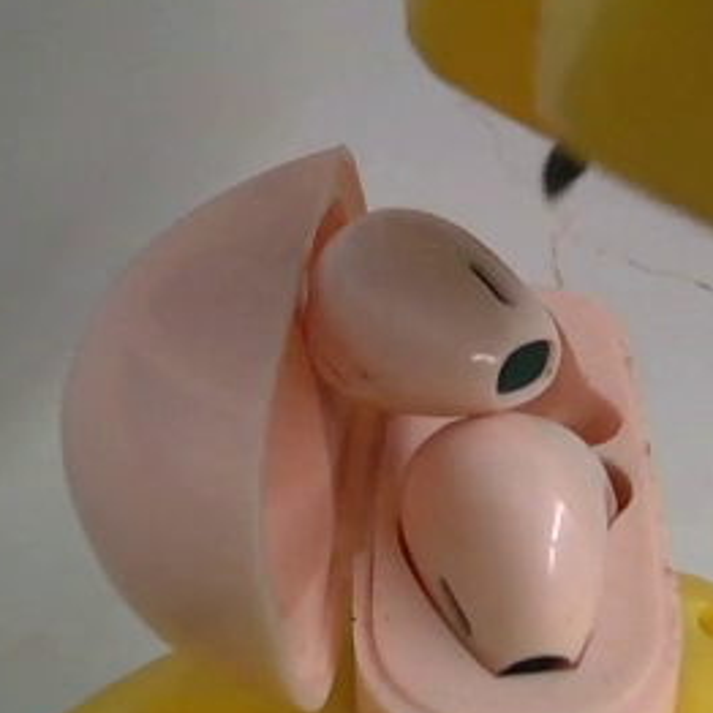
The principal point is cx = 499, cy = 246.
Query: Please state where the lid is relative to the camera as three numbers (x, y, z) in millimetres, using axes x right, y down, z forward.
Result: (-17, 9, 60)
